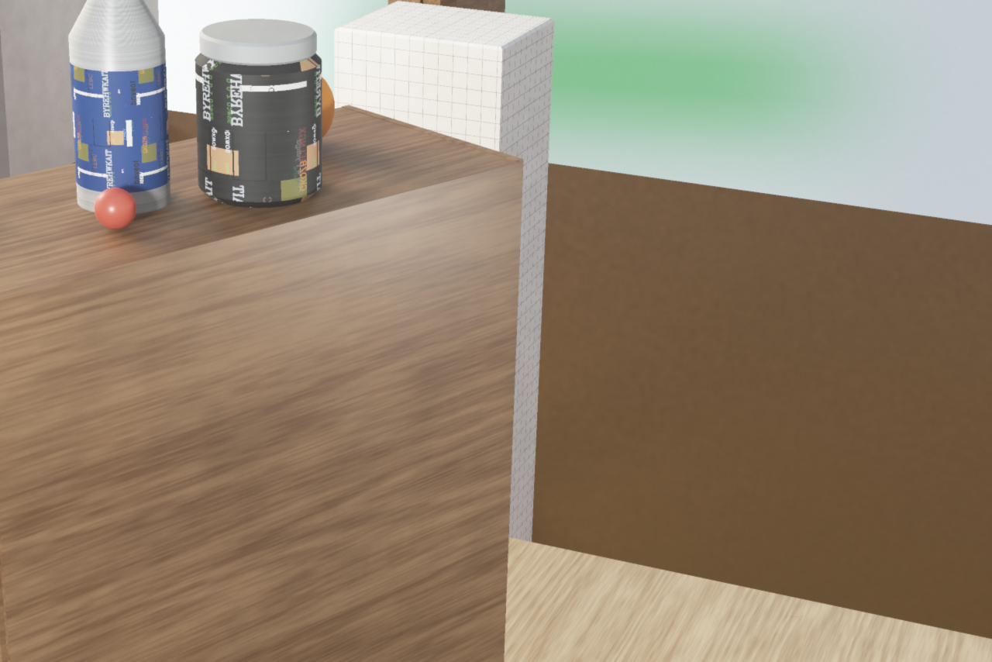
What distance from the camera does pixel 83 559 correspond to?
1181mm

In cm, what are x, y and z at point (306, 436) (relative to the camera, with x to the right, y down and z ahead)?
(-13.2, 7.4, 129.3)

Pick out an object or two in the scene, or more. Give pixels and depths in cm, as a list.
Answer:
- ball [115, 208]: 118.4 cm

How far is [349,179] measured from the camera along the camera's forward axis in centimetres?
131.8

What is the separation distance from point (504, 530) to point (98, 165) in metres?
0.464

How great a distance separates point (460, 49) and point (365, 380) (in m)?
1.321

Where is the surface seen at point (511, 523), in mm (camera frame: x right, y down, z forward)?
(24, 305, 2936)

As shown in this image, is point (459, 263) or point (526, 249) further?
point (526, 249)

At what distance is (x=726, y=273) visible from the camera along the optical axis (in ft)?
17.152

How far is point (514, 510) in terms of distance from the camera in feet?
9.659

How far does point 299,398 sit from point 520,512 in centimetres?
172.1

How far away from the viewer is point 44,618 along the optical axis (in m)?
1.173

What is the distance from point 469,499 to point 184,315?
1.124 feet

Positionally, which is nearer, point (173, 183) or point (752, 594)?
point (173, 183)

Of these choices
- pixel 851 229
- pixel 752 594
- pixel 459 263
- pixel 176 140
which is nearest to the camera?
pixel 459 263

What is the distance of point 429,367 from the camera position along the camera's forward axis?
136.4 centimetres

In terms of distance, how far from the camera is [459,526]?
144.1cm

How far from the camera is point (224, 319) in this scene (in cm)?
120.9
